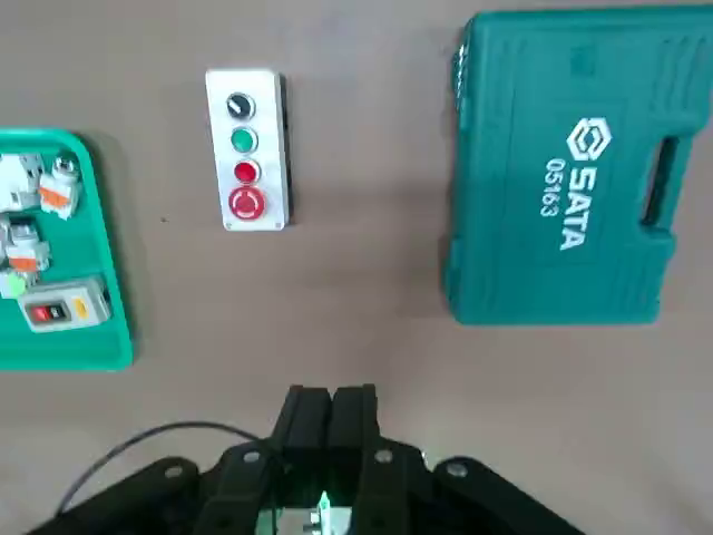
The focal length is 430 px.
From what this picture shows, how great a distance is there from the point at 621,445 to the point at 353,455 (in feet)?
2.478

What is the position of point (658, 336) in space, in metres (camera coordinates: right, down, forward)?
(0.430, 0.092, 0.615)

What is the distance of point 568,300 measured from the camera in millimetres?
517

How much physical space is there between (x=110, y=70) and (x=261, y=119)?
20.8 centimetres

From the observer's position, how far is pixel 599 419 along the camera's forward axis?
2.206 ft

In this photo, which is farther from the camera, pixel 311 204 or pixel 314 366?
pixel 314 366

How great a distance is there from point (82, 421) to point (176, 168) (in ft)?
1.508

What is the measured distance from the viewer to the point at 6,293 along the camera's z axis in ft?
1.852

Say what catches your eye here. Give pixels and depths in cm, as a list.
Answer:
- large red emergency stop button (247, 203): 47.5 cm
- white button box (231, 151): 46.2 cm
- black selector knob (240, 106): 43.7 cm
- smaller red button (247, 172): 46.3 cm

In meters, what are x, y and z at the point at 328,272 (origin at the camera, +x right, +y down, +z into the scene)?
(-0.043, 0.000, 0.588)

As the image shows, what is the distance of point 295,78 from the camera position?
497 mm

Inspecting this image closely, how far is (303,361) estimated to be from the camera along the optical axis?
64.3 cm

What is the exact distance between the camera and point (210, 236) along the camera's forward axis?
0.573 m

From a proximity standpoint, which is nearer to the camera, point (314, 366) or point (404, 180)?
point (404, 180)

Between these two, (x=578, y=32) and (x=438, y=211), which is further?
(x=438, y=211)

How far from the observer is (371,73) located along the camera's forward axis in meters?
0.493

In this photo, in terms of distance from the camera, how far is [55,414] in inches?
27.13

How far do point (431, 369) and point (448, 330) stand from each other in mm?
70
